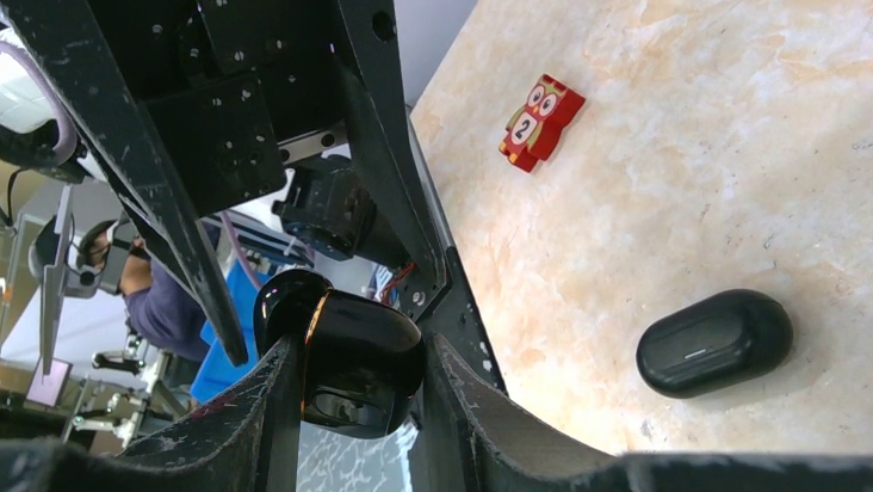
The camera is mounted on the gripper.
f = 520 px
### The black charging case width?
About 37 millimetres.

